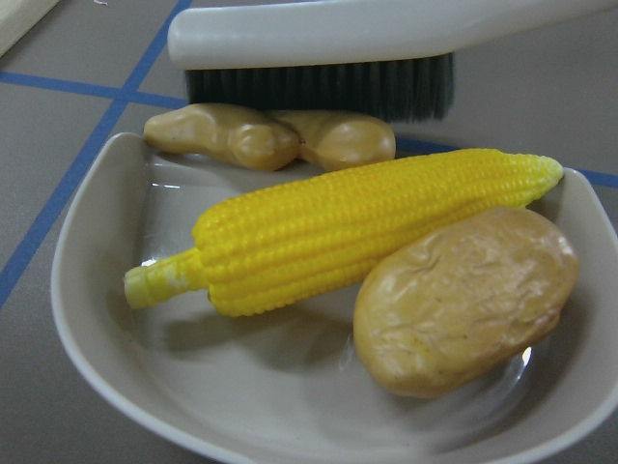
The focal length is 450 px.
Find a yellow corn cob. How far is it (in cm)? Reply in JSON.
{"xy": [284, 244], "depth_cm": 17.2}
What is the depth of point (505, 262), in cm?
16.1
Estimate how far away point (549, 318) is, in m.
0.157
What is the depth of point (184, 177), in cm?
24.5
